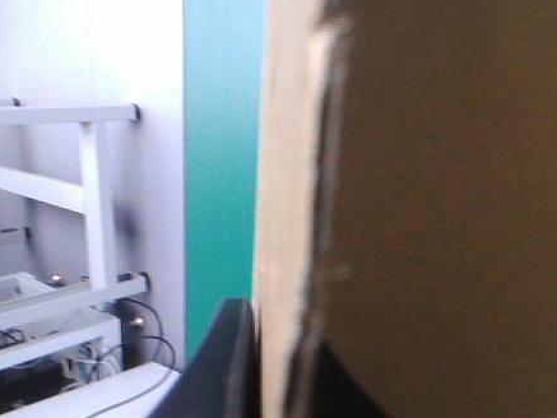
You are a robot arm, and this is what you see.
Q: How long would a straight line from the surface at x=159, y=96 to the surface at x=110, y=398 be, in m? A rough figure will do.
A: 0.86 m
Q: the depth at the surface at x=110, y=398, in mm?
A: 1730 mm
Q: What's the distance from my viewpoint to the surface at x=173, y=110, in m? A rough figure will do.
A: 1.81 m
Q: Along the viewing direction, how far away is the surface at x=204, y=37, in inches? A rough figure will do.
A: 18 in
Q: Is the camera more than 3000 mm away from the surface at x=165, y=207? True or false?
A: false
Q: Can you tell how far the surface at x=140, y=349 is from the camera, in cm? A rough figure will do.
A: 209 cm
